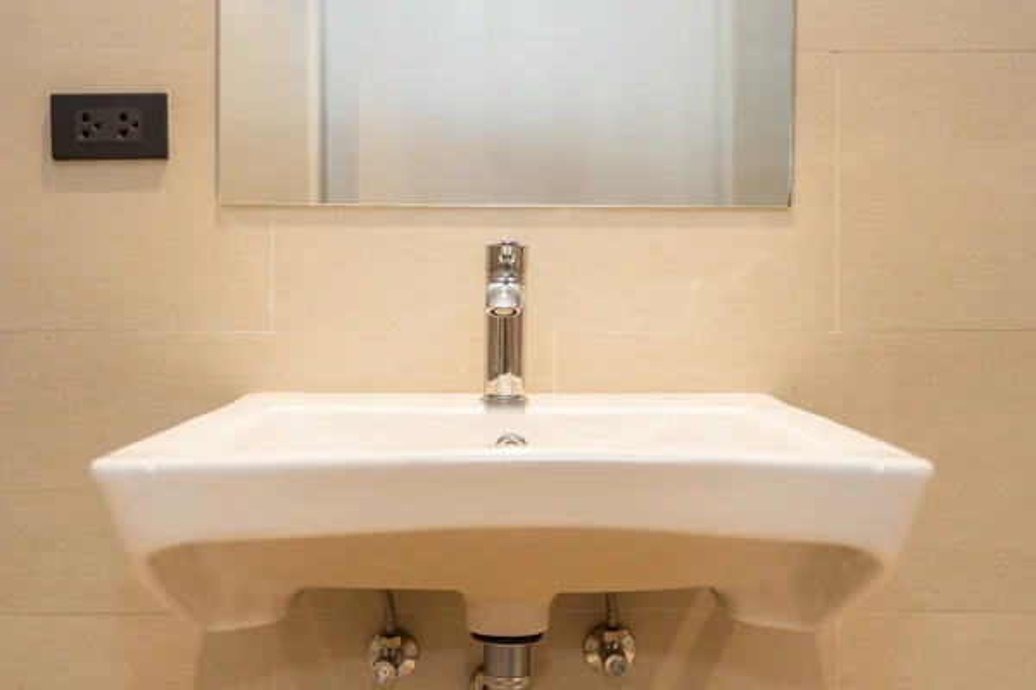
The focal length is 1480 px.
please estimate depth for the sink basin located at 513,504 112 cm
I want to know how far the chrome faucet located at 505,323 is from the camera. 140 cm
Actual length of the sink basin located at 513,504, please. 62 cm
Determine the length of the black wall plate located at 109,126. 12 cm
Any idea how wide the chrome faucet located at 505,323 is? 4 cm
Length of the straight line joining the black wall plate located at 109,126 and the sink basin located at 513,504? 63 cm
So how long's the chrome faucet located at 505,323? 16 cm
